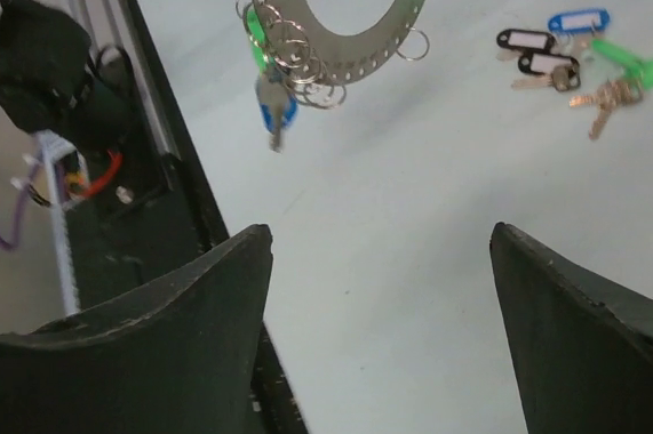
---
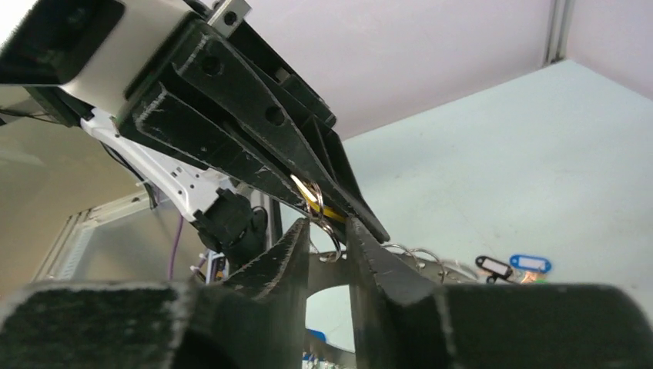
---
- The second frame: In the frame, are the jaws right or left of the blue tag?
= left
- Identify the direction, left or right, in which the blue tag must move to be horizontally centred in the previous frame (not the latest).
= left
